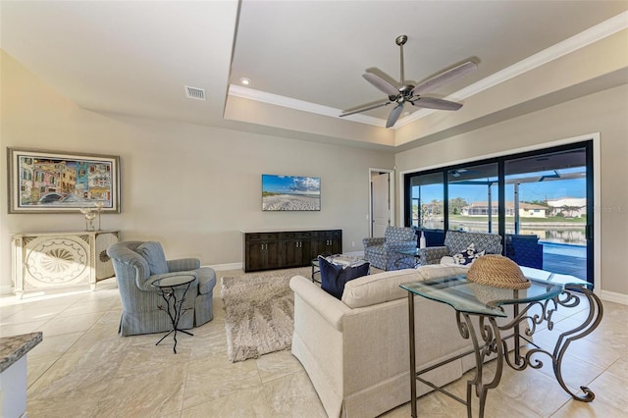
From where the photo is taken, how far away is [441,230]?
5820mm

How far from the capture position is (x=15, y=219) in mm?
3719

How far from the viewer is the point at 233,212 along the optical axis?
201 inches

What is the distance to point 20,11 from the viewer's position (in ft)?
6.96

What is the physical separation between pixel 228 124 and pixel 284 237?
256cm

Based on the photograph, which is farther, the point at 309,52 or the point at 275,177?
the point at 275,177

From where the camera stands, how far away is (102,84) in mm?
3293

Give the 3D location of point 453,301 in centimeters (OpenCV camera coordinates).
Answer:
(79, 53, 135)

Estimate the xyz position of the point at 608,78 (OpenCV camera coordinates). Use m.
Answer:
(3.79, -1.67, 3.05)

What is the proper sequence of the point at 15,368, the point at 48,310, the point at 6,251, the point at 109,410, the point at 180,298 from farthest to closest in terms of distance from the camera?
the point at 6,251 → the point at 48,310 → the point at 180,298 → the point at 109,410 → the point at 15,368

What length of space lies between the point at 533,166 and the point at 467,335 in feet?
14.4

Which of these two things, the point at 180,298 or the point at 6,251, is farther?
the point at 6,251

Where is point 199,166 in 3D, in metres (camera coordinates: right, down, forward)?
(-2.32, -0.87, 4.82)

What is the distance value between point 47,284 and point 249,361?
3.65 meters

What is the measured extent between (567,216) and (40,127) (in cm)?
861

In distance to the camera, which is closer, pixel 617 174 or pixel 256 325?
pixel 256 325

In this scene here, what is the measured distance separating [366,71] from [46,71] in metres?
4.22

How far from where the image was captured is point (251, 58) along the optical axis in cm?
350

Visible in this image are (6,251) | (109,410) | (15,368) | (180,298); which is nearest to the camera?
(15,368)

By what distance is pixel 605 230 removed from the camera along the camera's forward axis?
3.37 metres

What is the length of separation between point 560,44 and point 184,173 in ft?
20.5

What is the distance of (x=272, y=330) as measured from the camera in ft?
8.40

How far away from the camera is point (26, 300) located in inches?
133
